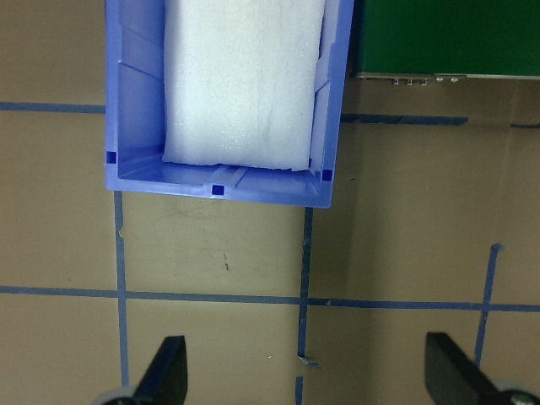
Prompt: How far should the fingers shift up or down, in the wrist frame, to be in line with the blue bin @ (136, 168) in m?
Response: up by 0.067 m

Prompt: In this wrist-cam shot, is the blue bin on the left or the right side of the fingers?
Response: left

Prompt: how far ahead of the gripper tips is the blue bin along its axis
Report lengths in m.
Response: approx. 0.231 m

